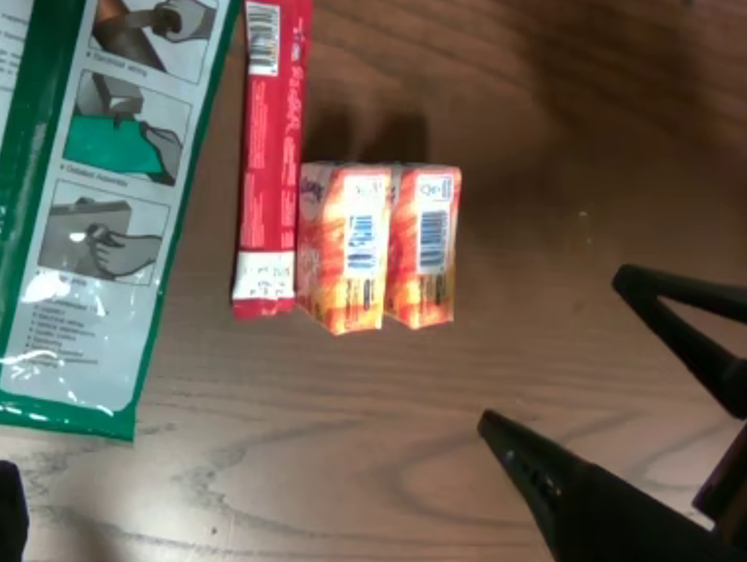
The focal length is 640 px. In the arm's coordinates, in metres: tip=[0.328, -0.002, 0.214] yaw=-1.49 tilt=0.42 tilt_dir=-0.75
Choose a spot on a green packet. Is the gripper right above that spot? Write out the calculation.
Green packet: pixel (57, 18)
Going straight down, the gripper lands at: (140, 268)
Error right in the picture ~ -0.031 m
Error up in the picture ~ 0.106 m
Picture right, in the arm's axes = (cos(yaw), sin(yaw)) = (cos(-1.49), sin(-1.49)) = (0.081, -0.997)
Picture up, in the arm's axes = (-sin(yaw), cos(yaw)) = (0.997, 0.081)
Move = error right * picture right + error up * picture up = -0.031 * (0.081, -0.997) + 0.106 * (0.997, 0.081) = (0.103, 0.039) m
New position = tip + move = (0.328, -0.002) + (0.103, 0.039) = (0.431, 0.037) m
Distance to move = sqrt(0.103**2 + 0.039**2) = 0.110 m
Lined up (within 0.02 m)? 0.110 >= 0.02, so no
